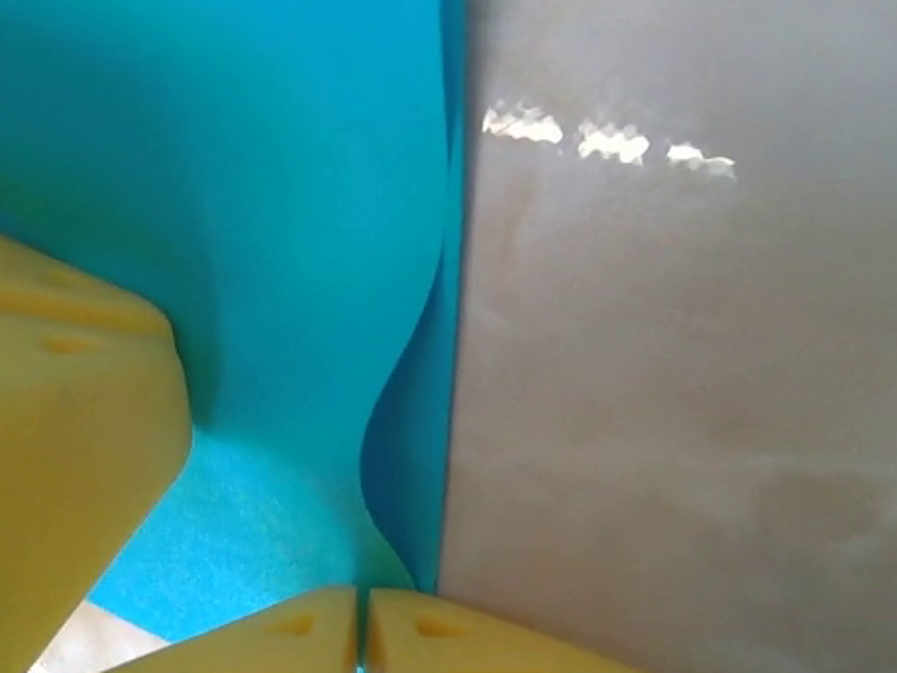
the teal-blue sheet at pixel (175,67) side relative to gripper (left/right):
left
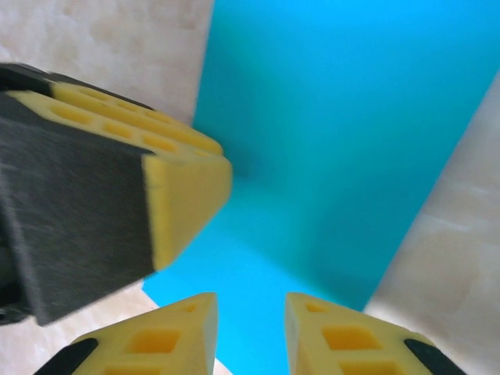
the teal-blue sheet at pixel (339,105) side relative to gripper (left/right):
right
